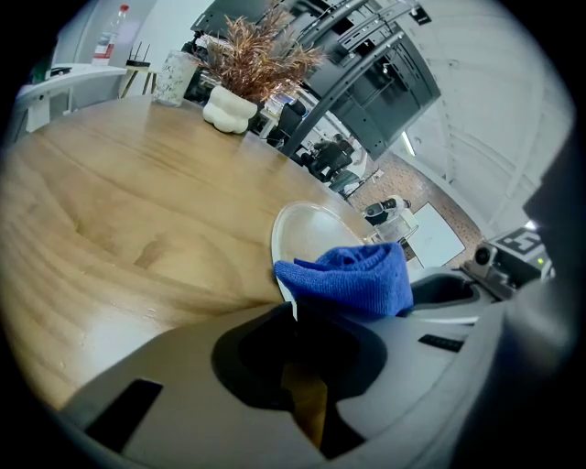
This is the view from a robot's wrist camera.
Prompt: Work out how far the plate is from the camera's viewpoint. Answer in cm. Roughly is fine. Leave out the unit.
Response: 19

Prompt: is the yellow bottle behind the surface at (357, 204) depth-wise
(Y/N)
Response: yellow bottle not found

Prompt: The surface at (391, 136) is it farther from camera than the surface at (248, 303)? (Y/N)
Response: Y

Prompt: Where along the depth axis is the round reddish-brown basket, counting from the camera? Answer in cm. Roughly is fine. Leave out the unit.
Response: not in view

